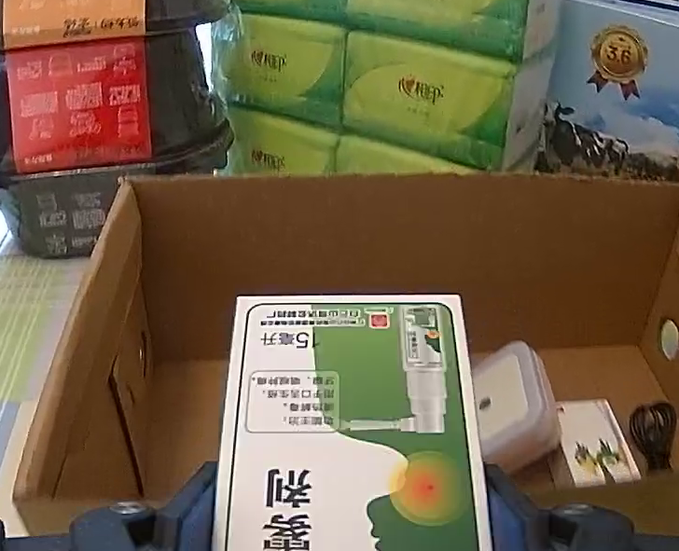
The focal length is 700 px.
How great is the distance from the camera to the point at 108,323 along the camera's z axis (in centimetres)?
29.6

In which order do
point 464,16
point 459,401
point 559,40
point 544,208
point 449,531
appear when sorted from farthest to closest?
1. point 559,40
2. point 464,16
3. point 544,208
4. point 459,401
5. point 449,531

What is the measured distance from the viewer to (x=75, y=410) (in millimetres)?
244

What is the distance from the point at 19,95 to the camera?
43.9 centimetres

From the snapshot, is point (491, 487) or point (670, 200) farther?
point (670, 200)

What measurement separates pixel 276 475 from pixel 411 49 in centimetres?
38.9

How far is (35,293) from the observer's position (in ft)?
1.601

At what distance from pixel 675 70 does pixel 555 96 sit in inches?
4.11

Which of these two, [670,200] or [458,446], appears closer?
[458,446]

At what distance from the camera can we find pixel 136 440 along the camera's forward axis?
13.11 inches

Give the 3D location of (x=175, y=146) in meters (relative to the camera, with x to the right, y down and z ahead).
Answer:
(-0.117, -0.093, 0.486)

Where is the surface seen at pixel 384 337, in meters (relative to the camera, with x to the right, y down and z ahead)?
(0.010, 0.014, 0.155)

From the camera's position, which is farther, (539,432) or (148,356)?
(148,356)

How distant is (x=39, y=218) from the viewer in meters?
0.494

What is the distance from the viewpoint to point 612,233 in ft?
1.305

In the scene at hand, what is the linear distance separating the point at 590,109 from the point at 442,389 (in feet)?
1.490

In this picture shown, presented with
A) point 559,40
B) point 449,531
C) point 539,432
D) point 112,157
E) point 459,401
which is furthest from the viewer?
point 559,40

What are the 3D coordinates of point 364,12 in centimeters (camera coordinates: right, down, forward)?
(1.7, -18.5, 46.6)

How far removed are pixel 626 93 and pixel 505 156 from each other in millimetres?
134

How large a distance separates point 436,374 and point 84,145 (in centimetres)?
38.8

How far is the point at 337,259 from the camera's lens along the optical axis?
1.291 feet

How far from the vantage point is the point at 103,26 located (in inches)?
16.73

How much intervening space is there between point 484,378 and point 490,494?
250mm
